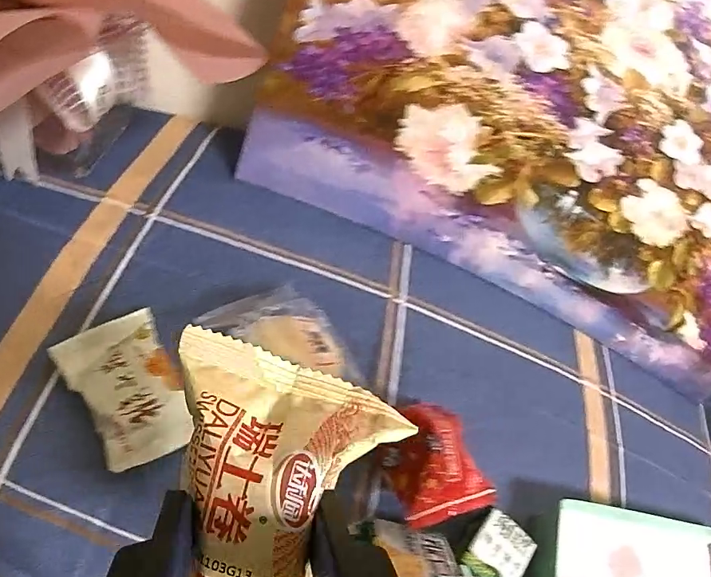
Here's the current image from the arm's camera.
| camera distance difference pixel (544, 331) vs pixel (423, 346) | 7.4cm |
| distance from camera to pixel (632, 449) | 39.5cm |
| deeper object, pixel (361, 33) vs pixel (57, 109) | pixel (361, 33) |
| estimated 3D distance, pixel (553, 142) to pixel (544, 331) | 17.2cm |
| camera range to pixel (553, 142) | 37.0cm |
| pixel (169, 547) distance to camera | 7.9cm |
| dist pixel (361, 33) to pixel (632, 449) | 41.9cm |
